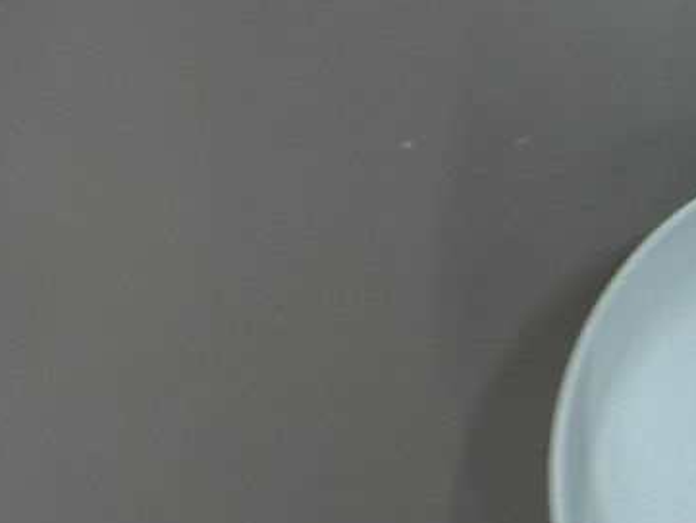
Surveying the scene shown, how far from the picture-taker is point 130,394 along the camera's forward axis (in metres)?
0.280

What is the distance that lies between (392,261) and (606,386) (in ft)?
0.260

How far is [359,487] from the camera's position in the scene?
29.5 cm

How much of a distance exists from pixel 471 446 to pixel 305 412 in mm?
56

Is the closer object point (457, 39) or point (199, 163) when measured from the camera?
point (199, 163)

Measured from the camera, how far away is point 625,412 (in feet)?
1.009

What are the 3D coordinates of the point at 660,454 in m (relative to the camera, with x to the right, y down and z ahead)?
(0.101, 0.063, 0.310)

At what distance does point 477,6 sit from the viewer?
12.21 inches

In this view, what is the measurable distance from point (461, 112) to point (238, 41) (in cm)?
7.9

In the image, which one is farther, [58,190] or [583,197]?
[583,197]

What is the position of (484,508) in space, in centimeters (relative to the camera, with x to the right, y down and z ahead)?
(4.4, 8.0, 30.4)

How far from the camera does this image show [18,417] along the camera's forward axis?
273 millimetres

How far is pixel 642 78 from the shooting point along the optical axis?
32.0 cm

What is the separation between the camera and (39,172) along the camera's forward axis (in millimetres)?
277

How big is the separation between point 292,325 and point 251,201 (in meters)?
0.042

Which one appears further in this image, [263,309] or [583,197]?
[583,197]

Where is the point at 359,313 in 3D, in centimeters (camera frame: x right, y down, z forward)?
(0.4, 1.7, 29.7)

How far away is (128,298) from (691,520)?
19.6 centimetres

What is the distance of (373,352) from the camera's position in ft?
0.976

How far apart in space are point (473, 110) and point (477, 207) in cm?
3.3

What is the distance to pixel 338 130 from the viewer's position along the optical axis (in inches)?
11.72
